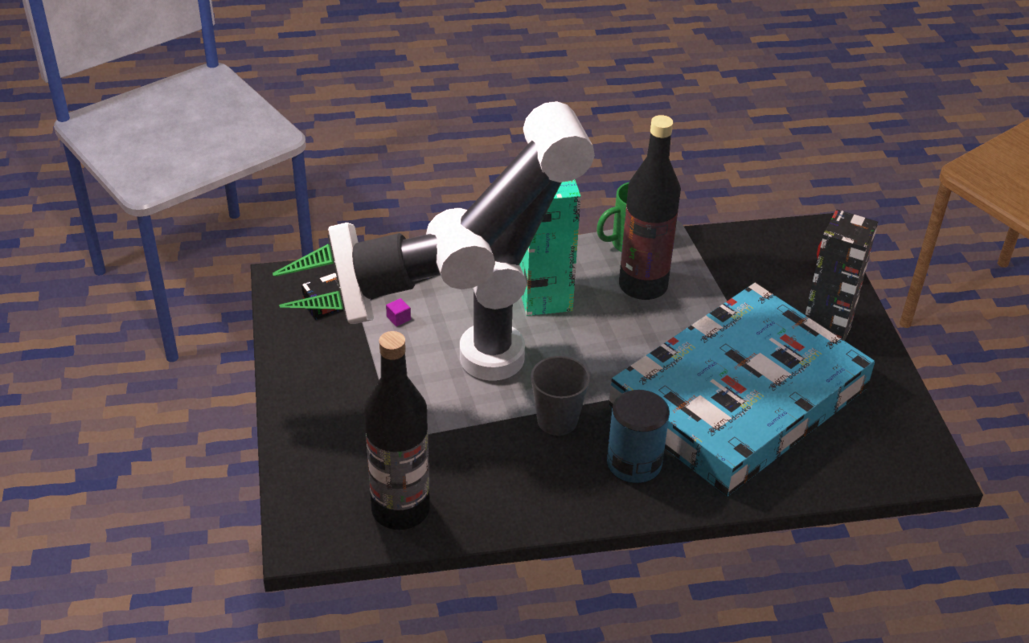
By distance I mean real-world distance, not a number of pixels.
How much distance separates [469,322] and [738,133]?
2.088 meters

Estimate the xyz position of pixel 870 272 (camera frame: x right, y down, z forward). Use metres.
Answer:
(0.904, -0.126, 3.519)

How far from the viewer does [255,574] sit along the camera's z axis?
2.790 m

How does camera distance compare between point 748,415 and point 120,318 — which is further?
point 120,318

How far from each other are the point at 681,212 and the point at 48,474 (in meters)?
1.721

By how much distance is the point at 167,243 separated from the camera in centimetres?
353.4

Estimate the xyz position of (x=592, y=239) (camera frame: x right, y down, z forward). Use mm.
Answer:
(125, -131, 2210)

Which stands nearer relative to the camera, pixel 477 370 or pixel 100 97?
pixel 477 370

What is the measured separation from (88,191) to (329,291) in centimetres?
187.2

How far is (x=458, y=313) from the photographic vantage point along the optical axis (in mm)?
2074

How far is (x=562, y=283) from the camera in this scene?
204.1 cm

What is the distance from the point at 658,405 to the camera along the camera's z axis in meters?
1.796

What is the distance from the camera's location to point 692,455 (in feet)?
6.053

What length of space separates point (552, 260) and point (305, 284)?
0.371 metres

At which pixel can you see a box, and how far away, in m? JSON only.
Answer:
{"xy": [840, 272], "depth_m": 1.941}

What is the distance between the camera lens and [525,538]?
177.1 centimetres

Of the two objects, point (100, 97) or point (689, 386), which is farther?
point (100, 97)

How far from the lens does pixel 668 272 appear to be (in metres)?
2.094
